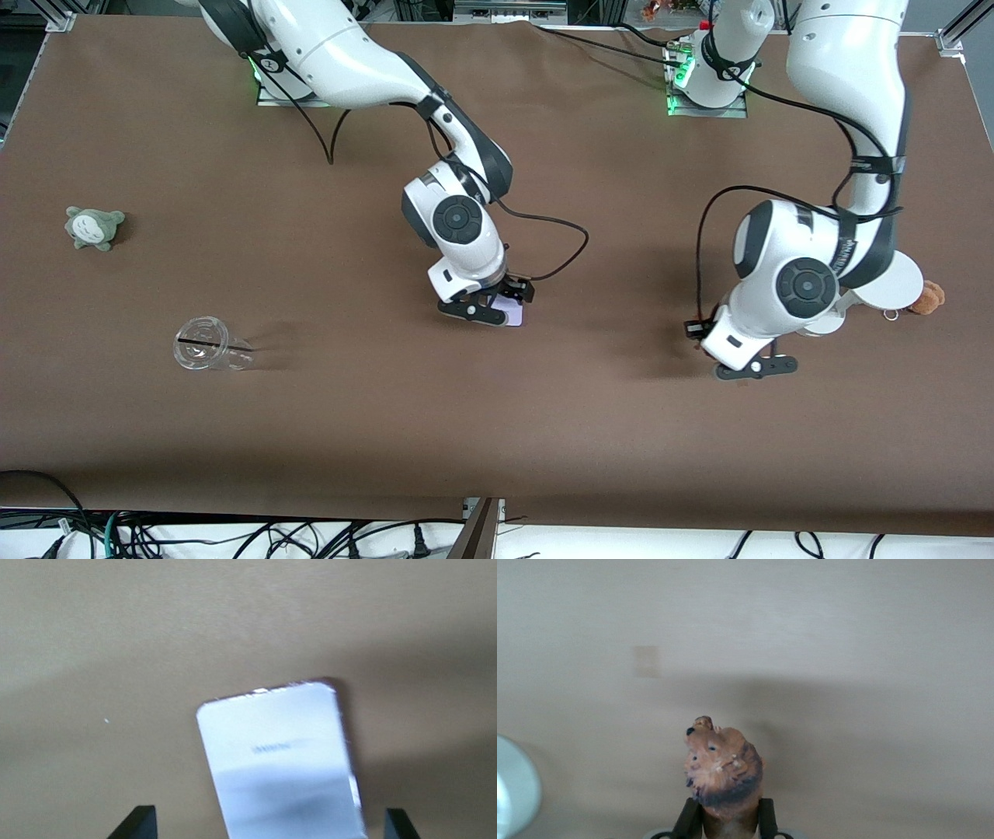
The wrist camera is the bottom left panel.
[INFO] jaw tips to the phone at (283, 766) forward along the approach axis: 3.2 centimeters
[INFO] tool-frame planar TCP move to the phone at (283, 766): right 0.3 centimeters, up 1.1 centimeters
